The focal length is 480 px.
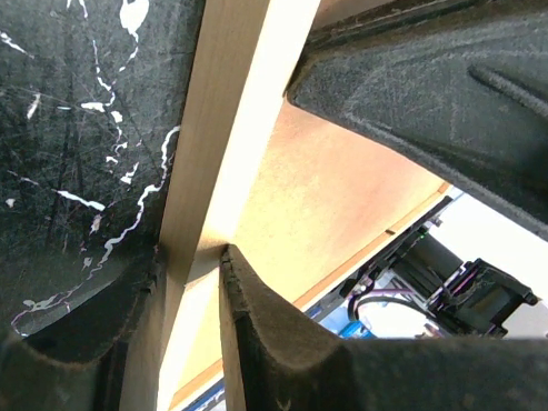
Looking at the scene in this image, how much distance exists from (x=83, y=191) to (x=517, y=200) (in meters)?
0.102

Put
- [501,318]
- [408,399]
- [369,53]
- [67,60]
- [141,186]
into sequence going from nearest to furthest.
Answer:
[408,399], [67,60], [369,53], [141,186], [501,318]

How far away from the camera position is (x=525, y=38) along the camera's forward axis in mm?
97

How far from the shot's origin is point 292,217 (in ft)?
0.662

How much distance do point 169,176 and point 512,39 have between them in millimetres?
80

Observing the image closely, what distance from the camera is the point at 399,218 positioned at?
16.93 inches

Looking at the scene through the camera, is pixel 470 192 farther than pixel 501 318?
No

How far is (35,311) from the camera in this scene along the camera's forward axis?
0.391ft

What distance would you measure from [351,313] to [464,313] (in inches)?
4.83

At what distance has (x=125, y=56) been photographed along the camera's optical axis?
0.084m

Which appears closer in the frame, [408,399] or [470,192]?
[408,399]

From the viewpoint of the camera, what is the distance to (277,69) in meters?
0.097

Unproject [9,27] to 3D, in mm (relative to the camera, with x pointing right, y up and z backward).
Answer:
(-38, 26, -63)

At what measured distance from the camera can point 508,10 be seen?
3.75 inches

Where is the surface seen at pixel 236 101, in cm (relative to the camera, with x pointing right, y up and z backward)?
(-0.8, 2.1, -9.7)

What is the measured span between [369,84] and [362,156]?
0.113 metres

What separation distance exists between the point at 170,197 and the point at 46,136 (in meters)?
0.048

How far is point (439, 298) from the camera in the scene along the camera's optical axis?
0.555 metres

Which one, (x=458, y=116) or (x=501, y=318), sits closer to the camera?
(x=458, y=116)

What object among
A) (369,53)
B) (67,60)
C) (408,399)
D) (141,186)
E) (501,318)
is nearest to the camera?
(408,399)

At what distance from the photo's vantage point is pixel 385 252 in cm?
55.8

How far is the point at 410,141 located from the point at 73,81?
7.6 centimetres

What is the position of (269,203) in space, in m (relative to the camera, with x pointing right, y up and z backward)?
(-0.002, 0.001, -0.170)
